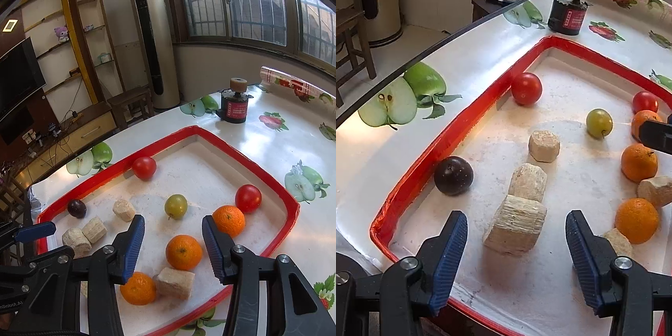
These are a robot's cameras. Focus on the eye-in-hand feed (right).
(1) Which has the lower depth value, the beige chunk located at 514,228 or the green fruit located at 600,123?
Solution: the beige chunk
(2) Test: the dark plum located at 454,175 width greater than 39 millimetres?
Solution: no
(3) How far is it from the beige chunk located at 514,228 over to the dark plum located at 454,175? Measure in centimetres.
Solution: 5.5 centimetres
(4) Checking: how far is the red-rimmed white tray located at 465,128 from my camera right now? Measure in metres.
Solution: 0.189 metres
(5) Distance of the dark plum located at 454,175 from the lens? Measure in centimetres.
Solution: 15.9 centimetres
